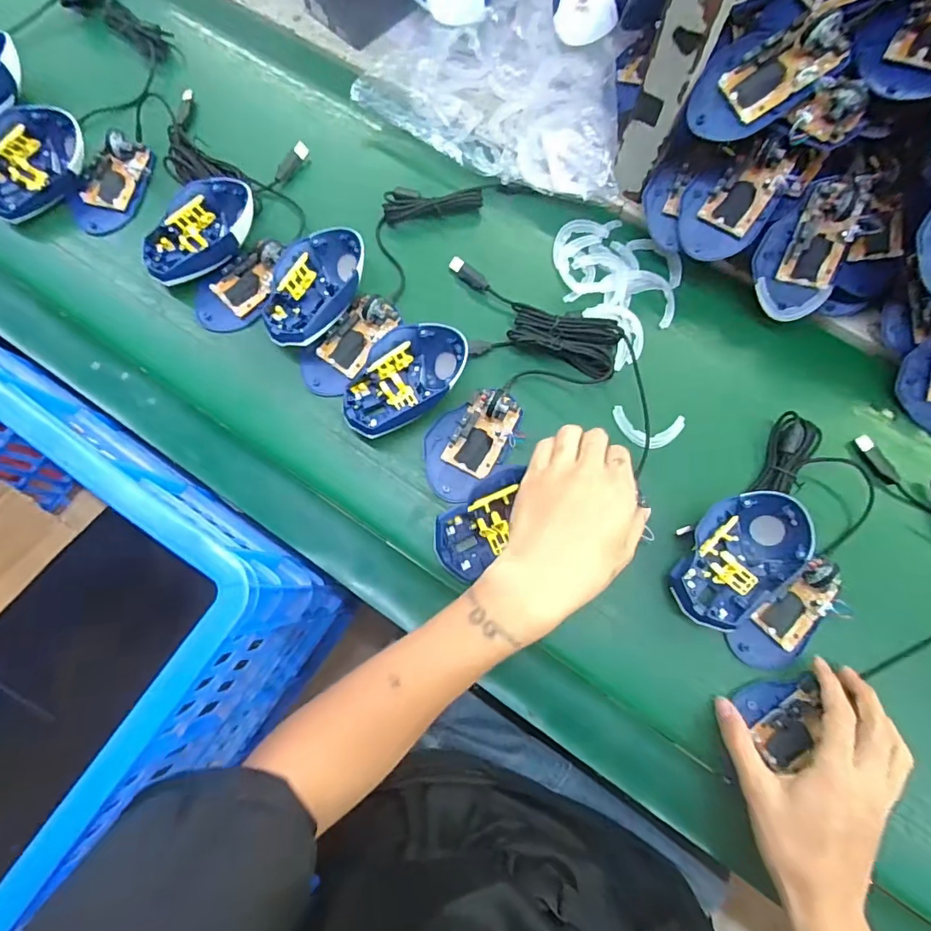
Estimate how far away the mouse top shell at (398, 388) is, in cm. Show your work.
Edges: (449, 326), (354, 432)
Real span ≈ 12.8 cm
Span in the image = √((449 − 354)² + (432 − 326)²) = 142 px
Focal length ≈ 510 px
Distance = focal length × real span / span in the image = 510 × 12.8 / 142 = 46.0 cm
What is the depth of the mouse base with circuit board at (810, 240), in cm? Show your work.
Edges: (837, 175), (773, 321)
Real span ≈ 13.8 cm
Span in the image = √((837 − 773)² + (321 − 175)²) = 159 px
Distance = focal length × real span / span in the image = 510 × 13.8 / 159 = 44.3 cm
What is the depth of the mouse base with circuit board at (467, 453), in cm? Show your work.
Edges: (514, 398), (428, 485)
Real span ≈ 10.8 cm
Span in the image = √((514 − 428)² + (485 − 398)²) = 122 px
Distance = focal length × real span / span in the image = 510 × 10.8 / 122 = 45.1 cm
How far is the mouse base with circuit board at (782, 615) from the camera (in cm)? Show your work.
Edges: (736, 659), (839, 569)
Real span ≈ 11.1 cm
Span in the image = √((839 − 736)² + (659 − 569)²) = 137 px
Distance = focal length × real span / span in the image = 510 × 11.1 / 137 = 41.3 cm
